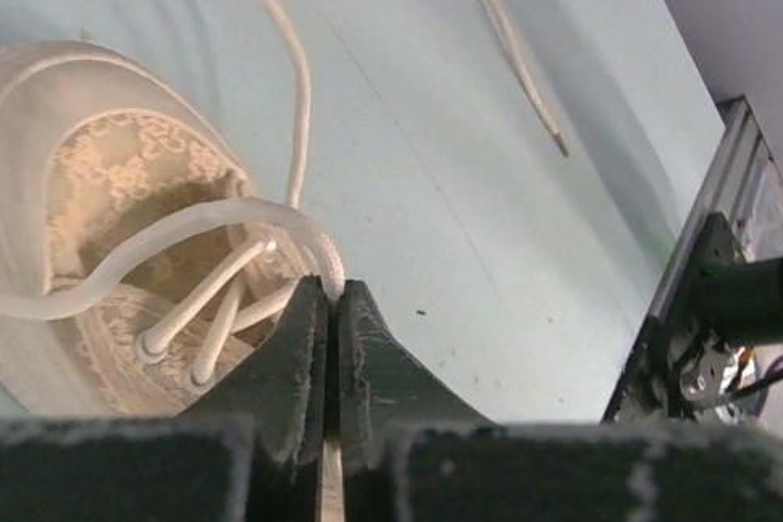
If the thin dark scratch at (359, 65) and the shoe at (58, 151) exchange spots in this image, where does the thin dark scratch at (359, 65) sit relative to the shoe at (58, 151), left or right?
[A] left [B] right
A
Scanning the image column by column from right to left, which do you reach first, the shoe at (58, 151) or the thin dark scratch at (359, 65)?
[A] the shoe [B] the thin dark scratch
B
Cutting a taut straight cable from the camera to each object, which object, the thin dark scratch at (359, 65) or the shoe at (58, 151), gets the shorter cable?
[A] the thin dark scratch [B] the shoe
B
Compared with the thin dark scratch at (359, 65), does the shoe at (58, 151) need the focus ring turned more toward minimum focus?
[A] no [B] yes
B
